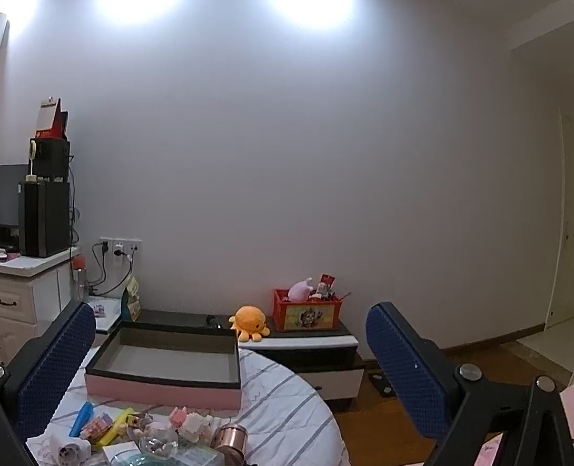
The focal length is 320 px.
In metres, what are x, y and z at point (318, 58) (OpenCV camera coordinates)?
(0.213, -0.981, 1.657)

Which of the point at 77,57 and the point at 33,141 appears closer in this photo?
the point at 33,141

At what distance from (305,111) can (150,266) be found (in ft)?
3.864

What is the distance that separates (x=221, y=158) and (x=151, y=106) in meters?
0.476

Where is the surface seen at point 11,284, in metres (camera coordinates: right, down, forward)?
(-1.123, 0.241, 0.978)

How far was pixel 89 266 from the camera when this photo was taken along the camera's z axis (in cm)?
152.3

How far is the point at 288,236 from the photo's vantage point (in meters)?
1.731

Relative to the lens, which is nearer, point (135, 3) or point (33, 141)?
point (33, 141)

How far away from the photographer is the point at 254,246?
170.1 centimetres

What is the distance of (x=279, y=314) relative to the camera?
1583 mm

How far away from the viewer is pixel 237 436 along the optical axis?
0.390m

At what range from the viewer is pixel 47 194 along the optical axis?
3.879 ft

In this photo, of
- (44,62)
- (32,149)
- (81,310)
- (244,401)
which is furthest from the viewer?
(44,62)

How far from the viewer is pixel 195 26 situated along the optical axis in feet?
4.924

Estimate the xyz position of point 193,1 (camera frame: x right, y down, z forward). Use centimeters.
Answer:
(-48.5, -134.2, 147.8)

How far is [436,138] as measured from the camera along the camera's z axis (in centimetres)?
186.0

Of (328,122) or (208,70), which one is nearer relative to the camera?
(208,70)

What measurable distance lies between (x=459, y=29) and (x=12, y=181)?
3.106m

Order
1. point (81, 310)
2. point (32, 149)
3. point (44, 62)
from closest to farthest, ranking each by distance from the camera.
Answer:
point (81, 310)
point (32, 149)
point (44, 62)

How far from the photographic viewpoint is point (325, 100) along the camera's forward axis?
169.1 cm

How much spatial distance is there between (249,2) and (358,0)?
71.7cm

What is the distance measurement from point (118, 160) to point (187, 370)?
1.314 metres

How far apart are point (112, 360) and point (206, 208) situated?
1.134 metres
